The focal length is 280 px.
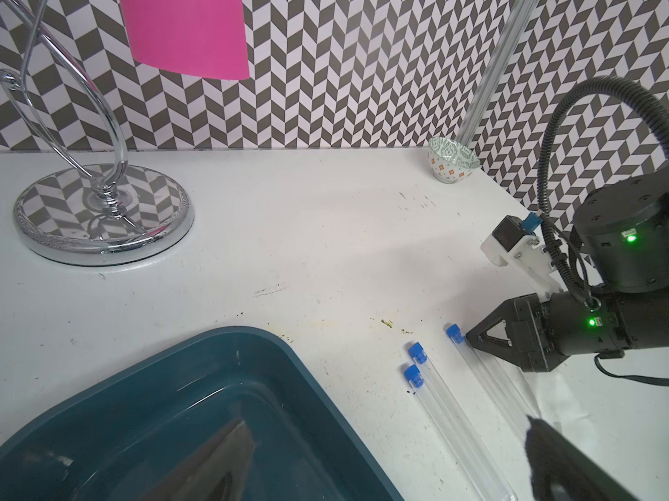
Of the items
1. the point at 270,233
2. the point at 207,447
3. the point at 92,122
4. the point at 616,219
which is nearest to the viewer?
the point at 207,447

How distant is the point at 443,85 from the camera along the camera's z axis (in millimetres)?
650

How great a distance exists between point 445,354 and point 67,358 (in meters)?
0.355

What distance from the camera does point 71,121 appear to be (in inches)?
17.08

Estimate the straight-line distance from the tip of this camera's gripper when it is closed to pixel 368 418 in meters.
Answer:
0.188

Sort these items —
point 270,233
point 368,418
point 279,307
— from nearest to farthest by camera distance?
point 368,418
point 279,307
point 270,233

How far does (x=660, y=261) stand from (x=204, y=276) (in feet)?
1.289

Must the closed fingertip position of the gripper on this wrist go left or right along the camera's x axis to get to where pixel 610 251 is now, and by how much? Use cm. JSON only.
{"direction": "right", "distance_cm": 17.4}

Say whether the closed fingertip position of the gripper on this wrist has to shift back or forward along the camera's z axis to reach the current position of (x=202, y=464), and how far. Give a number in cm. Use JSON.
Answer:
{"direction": "back", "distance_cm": 1.9}

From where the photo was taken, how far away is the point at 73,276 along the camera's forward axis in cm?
31.0

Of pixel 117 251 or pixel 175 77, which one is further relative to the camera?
pixel 175 77

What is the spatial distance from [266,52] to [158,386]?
45.9 centimetres

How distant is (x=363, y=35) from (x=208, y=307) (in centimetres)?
49.9

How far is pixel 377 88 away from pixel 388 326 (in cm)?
47.6

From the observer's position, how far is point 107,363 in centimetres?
25.8

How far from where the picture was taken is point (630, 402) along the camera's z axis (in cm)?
30.6

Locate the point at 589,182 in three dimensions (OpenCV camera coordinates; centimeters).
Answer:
(55.8, -14.1, 55.4)

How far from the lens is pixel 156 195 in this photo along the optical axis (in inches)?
15.08

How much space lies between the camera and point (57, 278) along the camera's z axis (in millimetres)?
306

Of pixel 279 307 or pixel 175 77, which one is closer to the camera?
pixel 279 307

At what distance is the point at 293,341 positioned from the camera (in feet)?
0.963

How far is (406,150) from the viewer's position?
2.180 ft

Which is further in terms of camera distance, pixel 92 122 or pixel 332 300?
pixel 92 122

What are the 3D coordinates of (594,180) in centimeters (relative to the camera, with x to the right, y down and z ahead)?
(56.1, -14.3, 54.4)

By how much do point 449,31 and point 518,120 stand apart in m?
0.262

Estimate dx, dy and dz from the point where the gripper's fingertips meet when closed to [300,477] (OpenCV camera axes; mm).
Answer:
(-38, 113, 125)

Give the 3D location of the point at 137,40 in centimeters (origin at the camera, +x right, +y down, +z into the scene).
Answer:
(-14.5, -14.6, 24.0)
